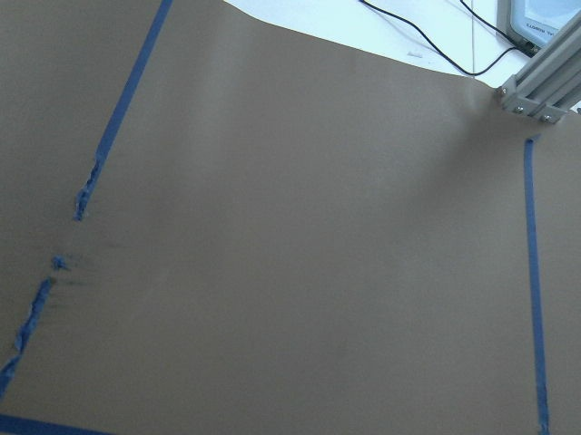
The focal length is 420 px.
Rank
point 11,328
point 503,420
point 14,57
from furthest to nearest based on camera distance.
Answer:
point 14,57
point 503,420
point 11,328

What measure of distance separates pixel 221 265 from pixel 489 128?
31.7 centimetres

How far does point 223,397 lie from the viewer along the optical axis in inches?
11.72

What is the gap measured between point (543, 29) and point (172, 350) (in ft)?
2.323

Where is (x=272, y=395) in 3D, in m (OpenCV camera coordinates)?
(-0.013, 0.127, 0.305)

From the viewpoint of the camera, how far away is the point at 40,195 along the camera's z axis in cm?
32.5

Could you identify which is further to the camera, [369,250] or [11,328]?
[369,250]

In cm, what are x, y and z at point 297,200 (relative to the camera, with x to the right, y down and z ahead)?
(0.6, -1.7, 36.8)

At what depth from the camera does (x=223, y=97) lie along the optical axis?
393mm

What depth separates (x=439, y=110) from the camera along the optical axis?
0.441 m

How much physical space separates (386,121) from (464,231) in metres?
0.131

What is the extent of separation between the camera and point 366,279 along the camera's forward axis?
35.3 centimetres

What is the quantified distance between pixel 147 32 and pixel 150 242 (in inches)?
8.43

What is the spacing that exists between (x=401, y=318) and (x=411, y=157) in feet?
0.520

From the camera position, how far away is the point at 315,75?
0.426 meters

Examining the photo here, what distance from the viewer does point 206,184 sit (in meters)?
0.357

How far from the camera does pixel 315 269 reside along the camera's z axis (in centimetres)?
34.7

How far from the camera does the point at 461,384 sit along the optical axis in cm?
33.5

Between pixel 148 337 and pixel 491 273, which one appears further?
pixel 491 273

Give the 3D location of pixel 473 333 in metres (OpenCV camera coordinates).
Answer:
(0.153, 0.096, 0.353)

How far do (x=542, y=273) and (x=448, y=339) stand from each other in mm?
122

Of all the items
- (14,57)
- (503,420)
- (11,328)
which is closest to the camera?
(11,328)

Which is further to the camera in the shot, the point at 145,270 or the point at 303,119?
the point at 303,119
